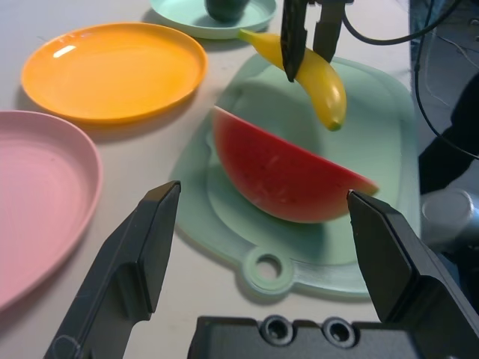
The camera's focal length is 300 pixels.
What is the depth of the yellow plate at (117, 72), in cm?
30.5
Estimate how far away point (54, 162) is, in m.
0.240
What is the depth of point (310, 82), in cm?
28.3
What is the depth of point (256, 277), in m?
0.185
